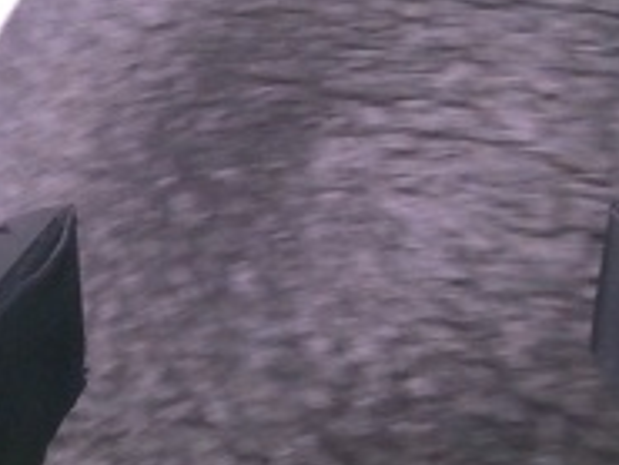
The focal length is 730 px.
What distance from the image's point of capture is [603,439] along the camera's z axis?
0.482 ft

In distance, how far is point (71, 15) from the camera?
0.23m

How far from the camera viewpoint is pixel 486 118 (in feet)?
0.58

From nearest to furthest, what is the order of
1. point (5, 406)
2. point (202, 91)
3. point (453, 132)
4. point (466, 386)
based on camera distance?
point (5, 406) < point (466, 386) < point (453, 132) < point (202, 91)

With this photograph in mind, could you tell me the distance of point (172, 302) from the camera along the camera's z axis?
188 millimetres

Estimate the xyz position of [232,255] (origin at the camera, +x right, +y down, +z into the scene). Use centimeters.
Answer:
(-2.0, 0.6, 18.7)

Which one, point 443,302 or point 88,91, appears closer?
point 443,302

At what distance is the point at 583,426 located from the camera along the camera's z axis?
14.9cm

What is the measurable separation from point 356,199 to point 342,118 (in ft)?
0.08

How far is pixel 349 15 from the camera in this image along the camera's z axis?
0.658ft

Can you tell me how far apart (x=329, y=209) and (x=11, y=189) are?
0.10 m

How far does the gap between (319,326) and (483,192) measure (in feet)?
0.16

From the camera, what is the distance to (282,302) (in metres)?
0.18

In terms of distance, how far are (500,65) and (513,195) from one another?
0.116 feet

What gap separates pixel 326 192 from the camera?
185 millimetres

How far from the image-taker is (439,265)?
0.555 ft

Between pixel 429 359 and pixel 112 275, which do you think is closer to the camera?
pixel 429 359

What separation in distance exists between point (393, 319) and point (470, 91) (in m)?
0.06

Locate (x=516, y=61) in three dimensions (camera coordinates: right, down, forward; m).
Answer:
(0.051, -0.042, 0.181)

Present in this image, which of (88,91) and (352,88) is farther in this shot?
(88,91)

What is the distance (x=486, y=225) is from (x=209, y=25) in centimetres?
10.3

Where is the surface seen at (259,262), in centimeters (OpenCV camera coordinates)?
(-1.3, 0.8, 18.4)

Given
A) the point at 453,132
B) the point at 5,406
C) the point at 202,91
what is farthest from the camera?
the point at 202,91
